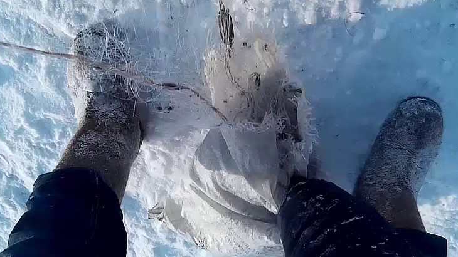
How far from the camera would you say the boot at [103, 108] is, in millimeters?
I'd say 923 millimeters.
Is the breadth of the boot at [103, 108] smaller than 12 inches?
yep
